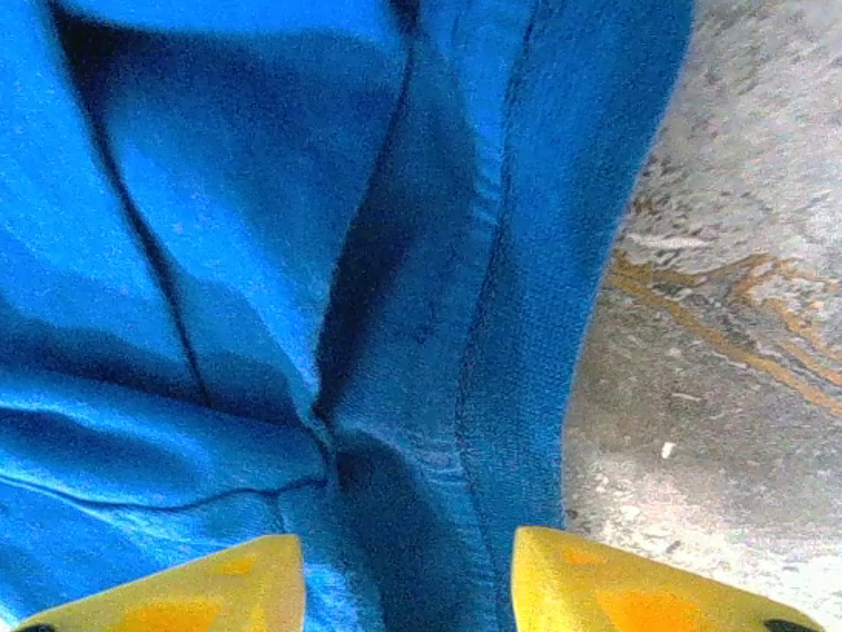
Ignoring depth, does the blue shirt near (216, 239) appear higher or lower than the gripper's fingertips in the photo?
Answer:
higher
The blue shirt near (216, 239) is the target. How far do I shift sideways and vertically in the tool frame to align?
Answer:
2.8 cm to the left; 4.7 cm up
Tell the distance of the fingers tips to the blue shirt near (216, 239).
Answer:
about 5.7 cm
